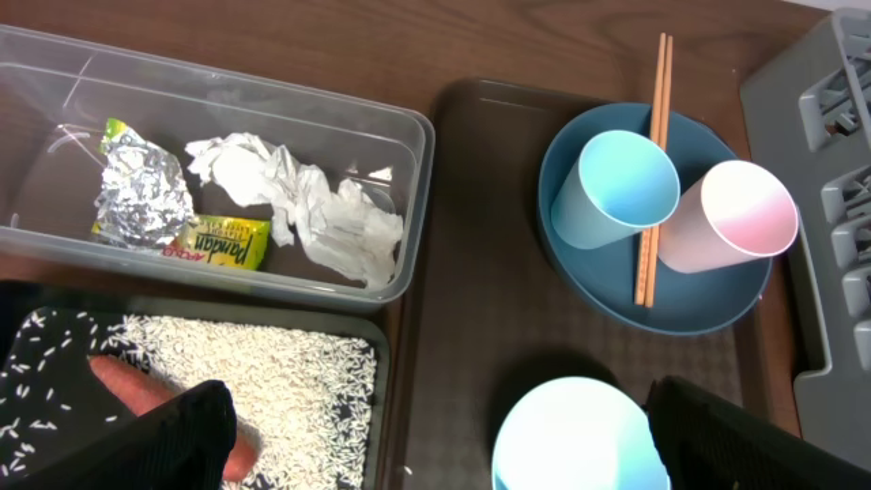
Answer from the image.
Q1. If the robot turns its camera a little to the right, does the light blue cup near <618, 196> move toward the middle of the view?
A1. Yes

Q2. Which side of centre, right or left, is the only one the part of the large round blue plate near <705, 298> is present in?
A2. Right

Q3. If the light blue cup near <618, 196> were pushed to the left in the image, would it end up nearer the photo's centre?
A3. Yes

